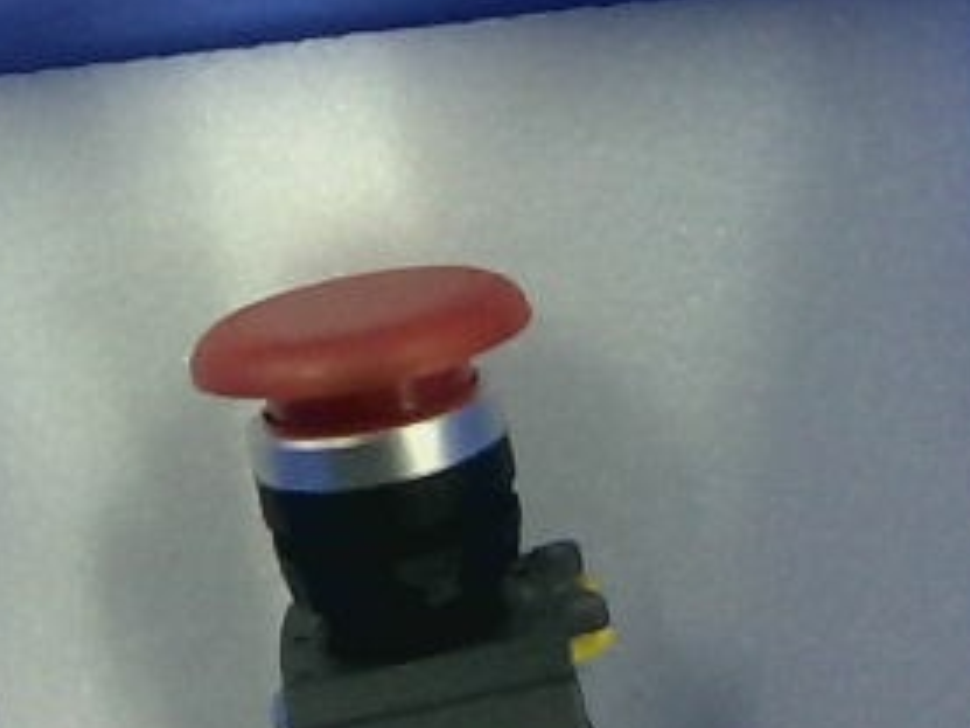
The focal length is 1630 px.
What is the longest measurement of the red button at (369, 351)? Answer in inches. 1.5 inches
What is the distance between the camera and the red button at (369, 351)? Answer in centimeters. 17.4 centimeters
